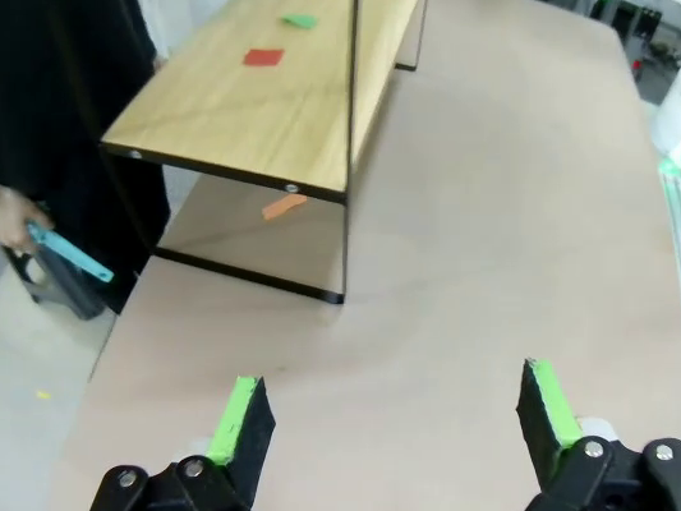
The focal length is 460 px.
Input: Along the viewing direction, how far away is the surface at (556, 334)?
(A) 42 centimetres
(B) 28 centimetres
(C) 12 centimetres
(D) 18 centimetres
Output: A
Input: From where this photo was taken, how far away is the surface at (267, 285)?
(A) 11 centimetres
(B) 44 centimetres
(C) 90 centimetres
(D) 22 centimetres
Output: B
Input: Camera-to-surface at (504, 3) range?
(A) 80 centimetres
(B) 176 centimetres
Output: A
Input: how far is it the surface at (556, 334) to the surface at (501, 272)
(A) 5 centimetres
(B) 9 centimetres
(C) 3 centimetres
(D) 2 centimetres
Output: B
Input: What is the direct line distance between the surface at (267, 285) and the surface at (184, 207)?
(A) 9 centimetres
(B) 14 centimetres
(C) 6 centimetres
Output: B
